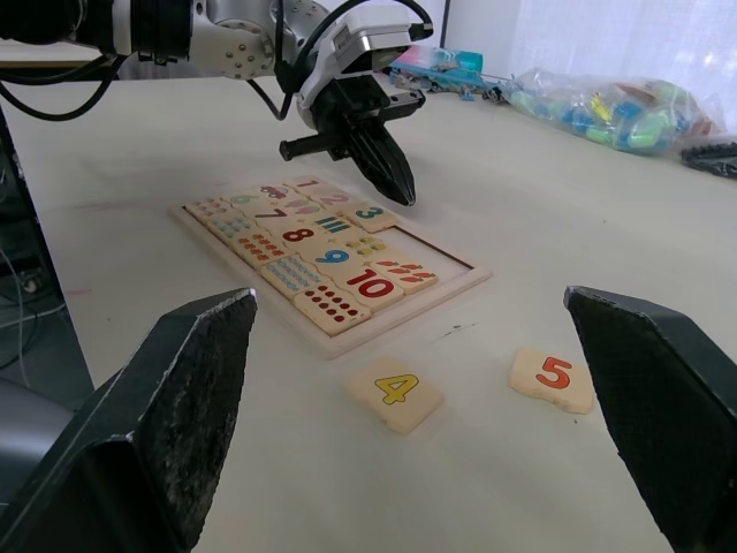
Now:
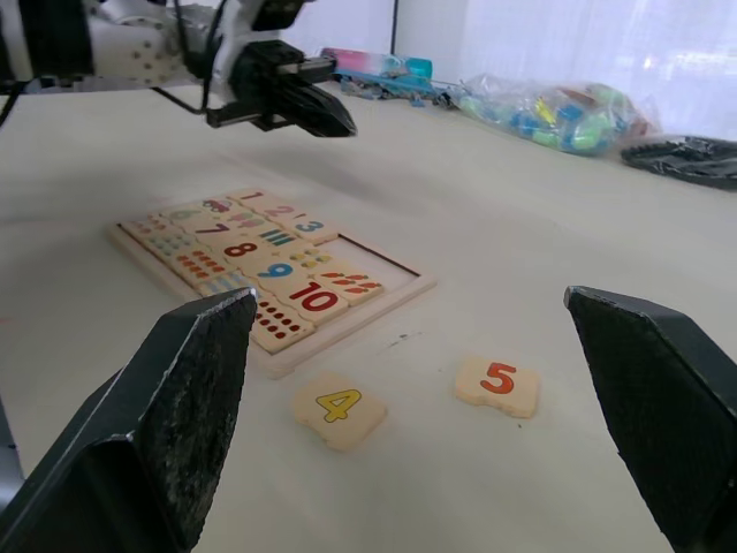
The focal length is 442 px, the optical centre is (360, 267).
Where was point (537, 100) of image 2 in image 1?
[592, 97]
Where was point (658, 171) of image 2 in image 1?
[720, 173]
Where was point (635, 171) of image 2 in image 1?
[694, 172]
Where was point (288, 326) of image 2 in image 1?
[346, 310]
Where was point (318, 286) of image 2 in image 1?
[374, 273]
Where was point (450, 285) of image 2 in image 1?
[504, 279]
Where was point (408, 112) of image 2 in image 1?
[457, 105]
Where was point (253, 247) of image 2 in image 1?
[310, 233]
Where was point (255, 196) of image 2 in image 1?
[310, 184]
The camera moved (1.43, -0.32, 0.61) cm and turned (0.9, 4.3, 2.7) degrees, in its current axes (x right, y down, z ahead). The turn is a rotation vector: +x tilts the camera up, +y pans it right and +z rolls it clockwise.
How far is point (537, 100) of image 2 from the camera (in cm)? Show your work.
Match in image 1: (592, 97)
Lens distortion: small
Corrected for the turn = (592, 97) rotated by (-0.9, -4.3, -2.7) degrees = (542, 101)
Shift in x = 542 − 537 = 5 px, too small to triangulate
Estimated depth ≈ 63.7 cm
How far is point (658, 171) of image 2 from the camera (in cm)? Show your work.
Match in image 1: (720, 173)
Lens distortion: too large to triangulate
Estimated depth ≈ 55.2 cm
